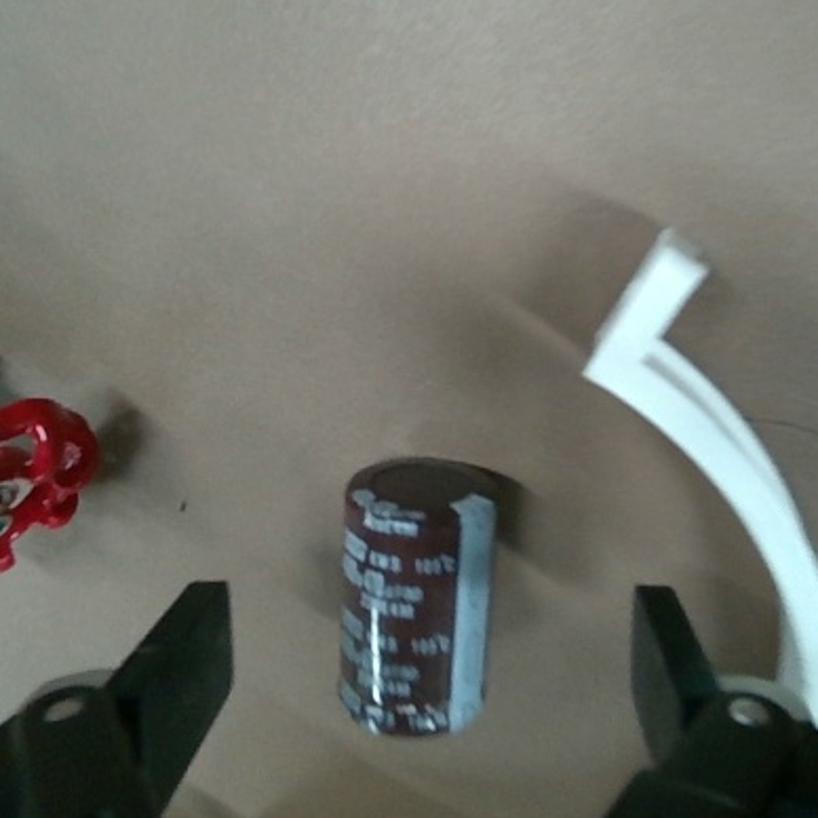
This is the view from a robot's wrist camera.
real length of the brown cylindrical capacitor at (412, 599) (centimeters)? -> 5.3 cm
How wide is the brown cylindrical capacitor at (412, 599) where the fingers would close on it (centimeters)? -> 2.7 cm
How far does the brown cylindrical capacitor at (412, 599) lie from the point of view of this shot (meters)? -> 0.149 m
